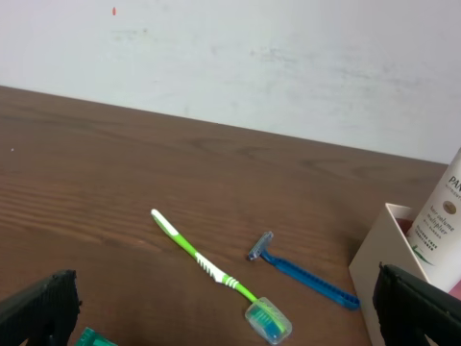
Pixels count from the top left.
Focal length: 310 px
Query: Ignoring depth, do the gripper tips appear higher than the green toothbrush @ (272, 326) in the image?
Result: yes
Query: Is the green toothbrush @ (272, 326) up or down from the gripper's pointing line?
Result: down
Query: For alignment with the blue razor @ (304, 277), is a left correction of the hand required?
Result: no
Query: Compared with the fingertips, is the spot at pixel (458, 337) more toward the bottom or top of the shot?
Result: bottom
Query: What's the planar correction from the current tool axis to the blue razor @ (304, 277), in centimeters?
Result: 8.6 centimeters right / 16.3 centimeters down
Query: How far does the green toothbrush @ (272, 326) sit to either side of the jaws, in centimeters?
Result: 4.3 centimeters right
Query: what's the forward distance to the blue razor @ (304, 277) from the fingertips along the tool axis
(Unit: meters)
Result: 0.169 meters
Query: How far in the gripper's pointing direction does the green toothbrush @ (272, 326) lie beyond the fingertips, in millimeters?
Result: 104 millimeters
